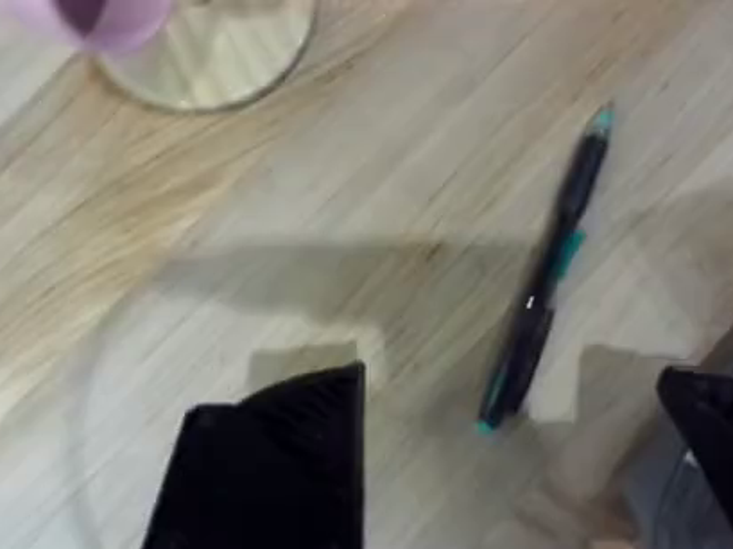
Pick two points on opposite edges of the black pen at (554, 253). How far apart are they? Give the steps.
True size ~ 14.7 cm
Endpoints: (493, 429), (607, 104)
Size in the image = sqrt((607 - 493)**2 + (429 - 104)**2) = 344 px
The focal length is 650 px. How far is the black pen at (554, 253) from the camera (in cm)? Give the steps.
Distance from the camera = focal length * true size / size in the image = 650 * 14.7 / 344 = 27.8 cm
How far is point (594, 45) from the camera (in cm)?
28.3
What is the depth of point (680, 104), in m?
0.28
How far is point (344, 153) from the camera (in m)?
0.28
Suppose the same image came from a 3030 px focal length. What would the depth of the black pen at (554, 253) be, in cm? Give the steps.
Distance from the camera = focal length * true size / size in the image = 3030 * 14.7 / 344 = 129.5 cm
